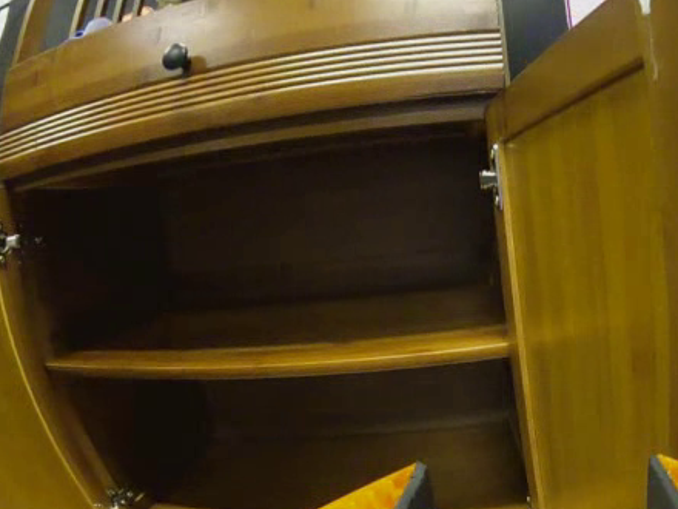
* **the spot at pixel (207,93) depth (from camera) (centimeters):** 42
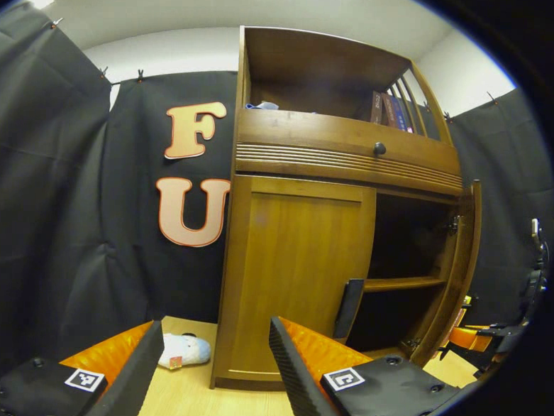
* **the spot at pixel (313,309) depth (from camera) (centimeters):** 40
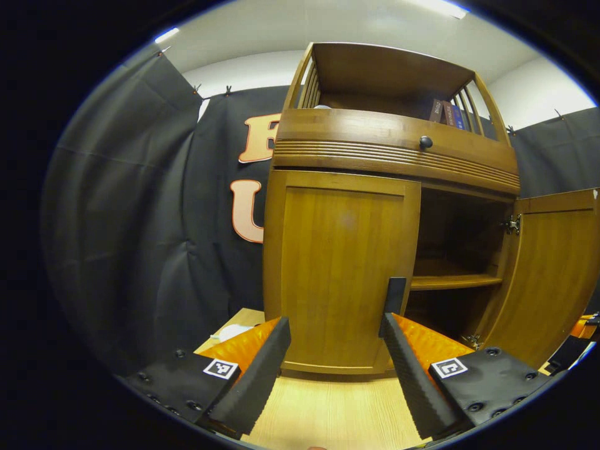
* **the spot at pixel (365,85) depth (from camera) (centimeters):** 64
